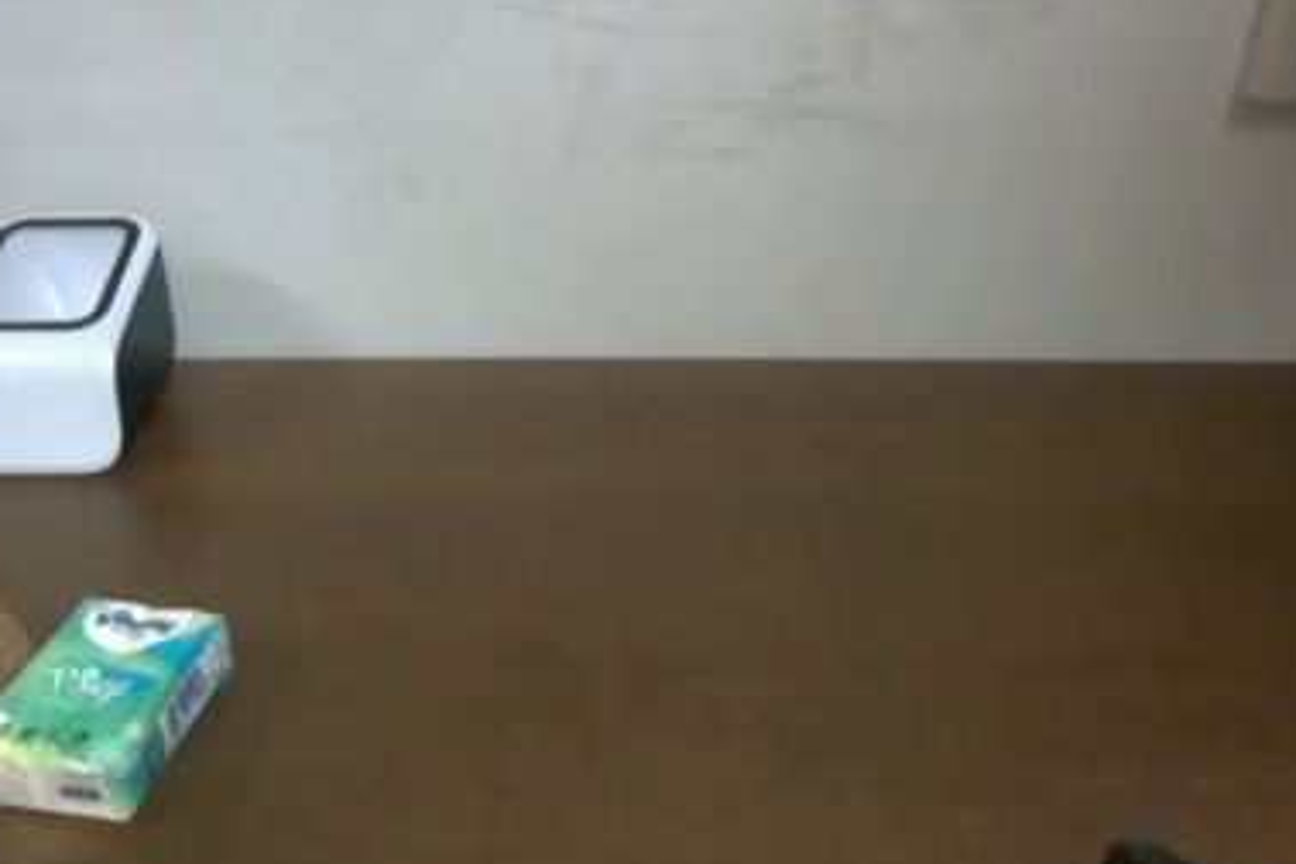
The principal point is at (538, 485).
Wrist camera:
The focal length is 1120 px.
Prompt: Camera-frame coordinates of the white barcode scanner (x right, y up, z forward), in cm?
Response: (-21.8, 5.8, 49.3)

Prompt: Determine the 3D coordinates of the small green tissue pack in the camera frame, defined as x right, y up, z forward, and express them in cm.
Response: (-13.3, -7.1, 32.1)

